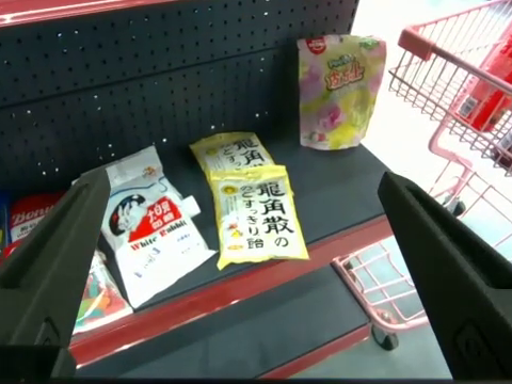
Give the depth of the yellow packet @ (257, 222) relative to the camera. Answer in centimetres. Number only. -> 53.0
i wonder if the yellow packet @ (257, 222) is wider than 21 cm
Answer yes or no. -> no
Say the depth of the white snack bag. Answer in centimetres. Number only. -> 49.5
